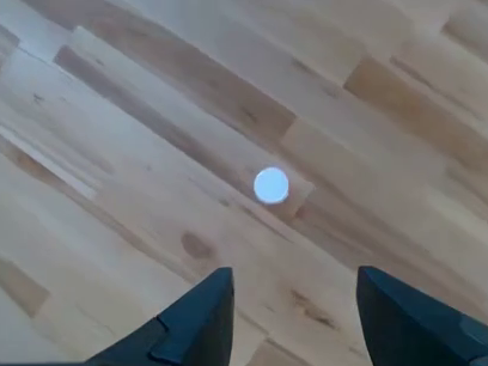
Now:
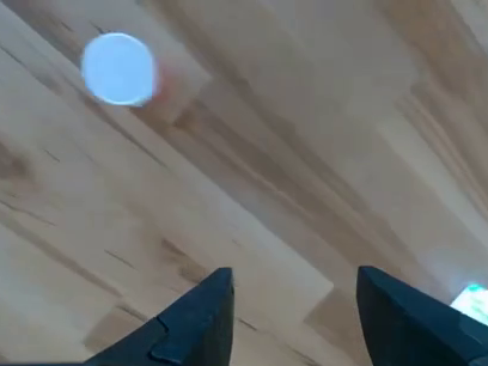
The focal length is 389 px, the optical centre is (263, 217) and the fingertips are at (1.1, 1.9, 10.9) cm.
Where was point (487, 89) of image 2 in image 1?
out of view
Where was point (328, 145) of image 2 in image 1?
[395, 216]
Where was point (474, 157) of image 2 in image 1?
out of view
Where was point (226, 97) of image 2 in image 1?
[325, 195]
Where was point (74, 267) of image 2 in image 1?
[238, 313]
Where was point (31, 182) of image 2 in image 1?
[214, 260]
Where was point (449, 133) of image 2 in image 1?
[479, 197]
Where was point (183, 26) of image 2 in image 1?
[297, 160]
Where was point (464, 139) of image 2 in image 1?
out of view
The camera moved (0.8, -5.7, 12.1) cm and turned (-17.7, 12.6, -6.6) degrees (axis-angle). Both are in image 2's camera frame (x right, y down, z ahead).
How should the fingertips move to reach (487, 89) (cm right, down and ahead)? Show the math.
Same point in image 1: out of view, so can't triangulate
Depth ≈ 23.6 cm
Right of the camera ≈ 13.7 cm
Down from the camera ≈ -7.9 cm
Offset = (right, down, depth) - fingertips = (13.7, -7.9, 23.6) - (1.1, 1.9, 10.9) = (12.6, -9.8, 12.7) cm
Is that point where the fingertips would close? no
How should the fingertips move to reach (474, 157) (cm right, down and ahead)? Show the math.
Same point in image 1: out of view, so can't triangulate
Depth ≈ 24.8 cm
Right of the camera = (x - centre x) · depth / focal length = (474 - 263) · 24.8 / 389 = 13.5 cm
Down from the camera = (y - centre y) · depth / focal length = (157 - 217) · 24.8 / 389 = -3.8 cm
Offset = (right, down, depth) - fingertips = (13.5, -3.8, 24.8) - (1.1, 1.9, 10.9) = (12.4, -5.7, 13.9) cm
Is that point where the fingertips would close? no
